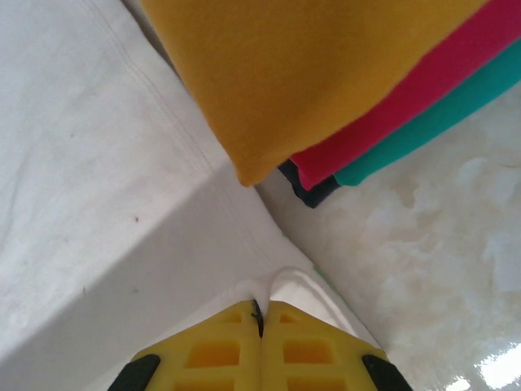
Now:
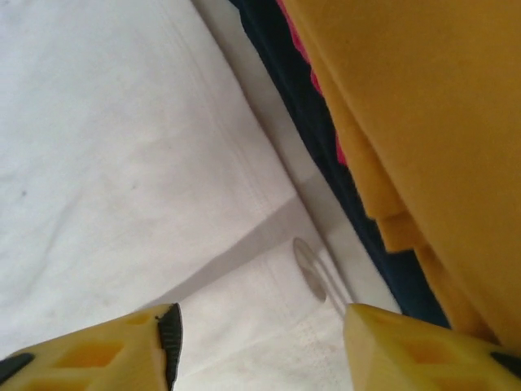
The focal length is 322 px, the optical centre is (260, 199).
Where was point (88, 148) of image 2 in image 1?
[30, 111]
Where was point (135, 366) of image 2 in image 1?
on the gripper
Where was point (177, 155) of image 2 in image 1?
[101, 98]
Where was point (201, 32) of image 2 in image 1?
out of view
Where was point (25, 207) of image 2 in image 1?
out of view
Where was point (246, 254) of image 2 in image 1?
[168, 168]
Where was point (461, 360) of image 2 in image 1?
on the gripper
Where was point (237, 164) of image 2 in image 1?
[149, 93]
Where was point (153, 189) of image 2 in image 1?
[87, 132]
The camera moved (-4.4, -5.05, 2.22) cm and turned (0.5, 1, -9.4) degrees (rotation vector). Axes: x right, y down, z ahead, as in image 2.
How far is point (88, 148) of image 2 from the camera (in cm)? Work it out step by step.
Same point in image 1: (30, 111)
Lens distortion: small
Without the rotation = (30, 111) rotated by (-0.5, -1, 9.4) degrees = (40, 76)
Disparity in y = 76 - 148 = -72 px
Pixels from centre = 76 - 199 = -123 px
Depth = (focal length * move down - pixels from centre * move ahead) / disparity = (322 * (-5.05) - (-123) * 2.22) / (-72) = (-1626.1 - (-273.06)) / (-72) = -1353.04 / (-72) = 18.8 cm
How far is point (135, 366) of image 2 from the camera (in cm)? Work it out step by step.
Same point in image 1: it moves with the camera, so can't triangulate
Estimated depth ~ 6.7 cm
